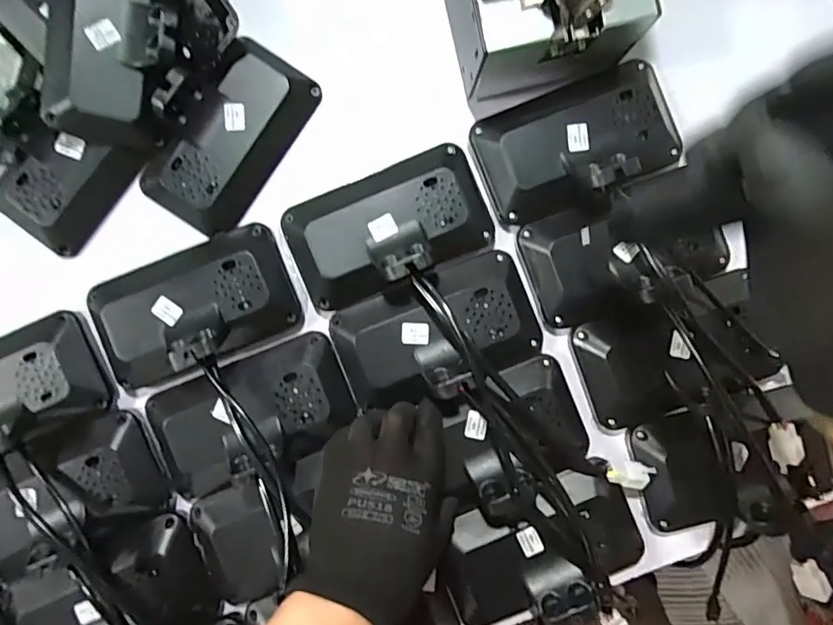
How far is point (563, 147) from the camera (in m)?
0.372
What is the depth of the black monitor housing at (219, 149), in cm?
42.0
